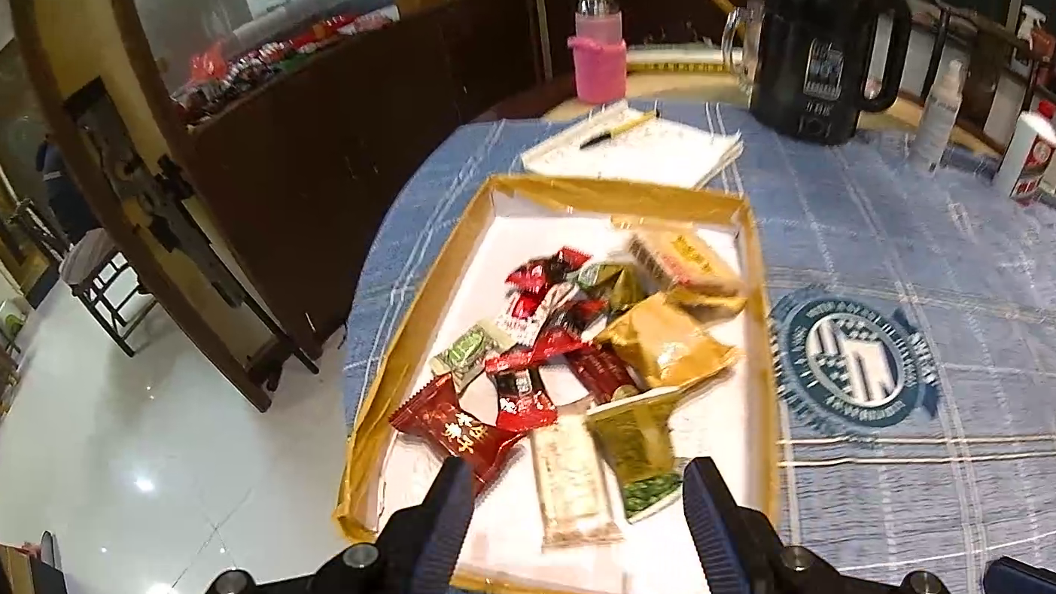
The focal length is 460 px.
Query: Locate a beige bar with one point.
Result: (574, 485)
Query: Where in the image can you see a green packet?
Result: (642, 451)
Query: Locate a red packet and estimate the distance from the camera (mm).
Result: (454, 432), 248 millimeters
